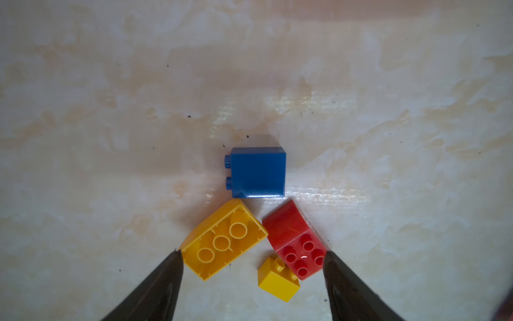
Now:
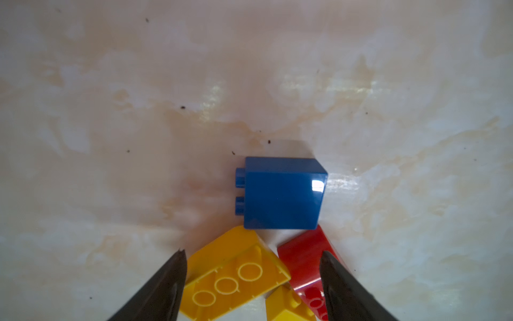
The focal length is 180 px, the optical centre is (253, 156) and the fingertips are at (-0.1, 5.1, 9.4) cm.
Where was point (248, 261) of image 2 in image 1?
[236, 221]
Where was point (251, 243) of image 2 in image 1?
[237, 206]
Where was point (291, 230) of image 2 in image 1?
[271, 204]
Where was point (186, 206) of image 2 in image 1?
[192, 187]
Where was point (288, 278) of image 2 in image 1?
[266, 234]
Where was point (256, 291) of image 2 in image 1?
[243, 247]
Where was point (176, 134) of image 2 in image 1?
[185, 134]
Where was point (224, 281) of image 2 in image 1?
[219, 239]
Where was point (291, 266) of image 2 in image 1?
[274, 233]
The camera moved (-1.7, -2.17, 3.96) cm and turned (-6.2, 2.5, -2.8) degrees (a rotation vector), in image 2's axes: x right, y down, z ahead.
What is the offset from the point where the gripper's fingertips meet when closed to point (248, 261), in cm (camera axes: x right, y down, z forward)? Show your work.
Same point in image 1: (236, 221)
Lens distortion: small
Corrected for the turn = (236, 221) rotated by (6.2, -2.5, 2.8) degrees = (226, 199)
Disparity in y = 199 - 261 = -62 px
Pixels from centre = 199 - 156 = 43 px
Depth = (focal length * move down - pixels from centre * move ahead) / disparity = (180 * (-2.17) - 43 * 3.96) / (-62) = (-390.6 - 170.28) / (-62) = -560.88 / (-62) = 9.0 cm
Right of the camera: about -0.2 cm
Down from the camera: about 4.9 cm
From the fingertips = (right, down, depth) - fingertips = (-0.2, 4.9, 9.0) - (-0.1, 5.1, 9.4) = (-0.1, -0.2, -0.4) cm
Would closing now pinch that exact spot? yes
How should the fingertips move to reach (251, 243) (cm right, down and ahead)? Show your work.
Same point in image 1: (237, 206)
Lens distortion: small
Corrected for the turn = (237, 206) rotated by (6.2, -2.5, 2.8) degrees = (228, 185)
Disparity in y = 185 - 243 = -58 px
Pixels from centre = 185 - 156 = 29 px
Depth = (focal length * move down - pixels from centre * move ahead) / disparity = (180 * (-2.17) - 29 * 3.96) / (-58) = (-390.6 - 114.84) / (-58) = -505.44 / (-58) = 8.7 cm
Right of the camera: about -0.1 cm
Down from the camera: about 3.9 cm
From the fingertips = (right, down, depth) - fingertips = (-0.1, 3.9, 8.7) - (-0.1, 5.1, 9.4) = (0.0, -1.2, -0.7) cm
Would closing now pinch that exact spot? maybe
